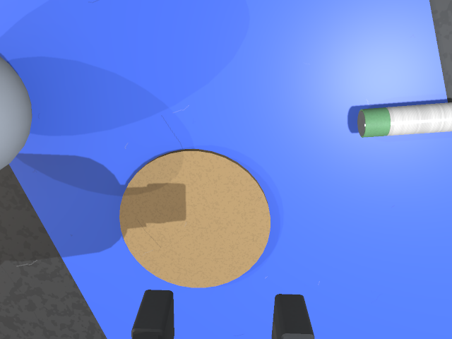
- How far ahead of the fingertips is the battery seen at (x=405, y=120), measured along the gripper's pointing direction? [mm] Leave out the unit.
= 84
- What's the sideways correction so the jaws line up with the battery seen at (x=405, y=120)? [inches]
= 3 right
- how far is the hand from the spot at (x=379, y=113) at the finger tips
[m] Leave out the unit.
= 0.12
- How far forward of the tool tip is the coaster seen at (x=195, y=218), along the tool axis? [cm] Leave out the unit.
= 10
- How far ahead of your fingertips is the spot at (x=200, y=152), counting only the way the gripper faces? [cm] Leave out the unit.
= 10
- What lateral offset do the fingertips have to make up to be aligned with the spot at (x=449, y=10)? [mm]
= 106 right
